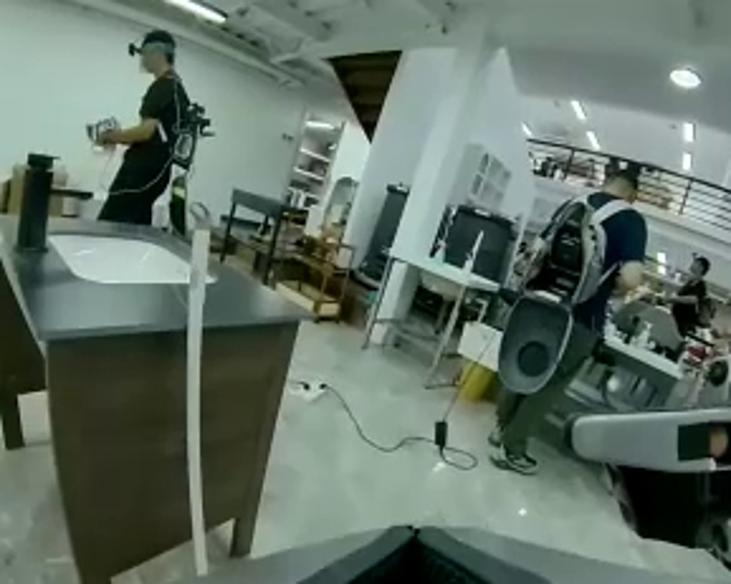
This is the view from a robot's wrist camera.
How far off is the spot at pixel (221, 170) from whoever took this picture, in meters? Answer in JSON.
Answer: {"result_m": 5.010}
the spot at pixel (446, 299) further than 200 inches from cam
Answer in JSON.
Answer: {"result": false}
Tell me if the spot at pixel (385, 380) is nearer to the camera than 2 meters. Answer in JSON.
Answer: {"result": false}
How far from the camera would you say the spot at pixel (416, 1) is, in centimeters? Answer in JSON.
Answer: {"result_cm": 261.6}
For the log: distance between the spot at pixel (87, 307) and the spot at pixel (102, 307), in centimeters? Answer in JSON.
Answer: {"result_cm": 2.1}
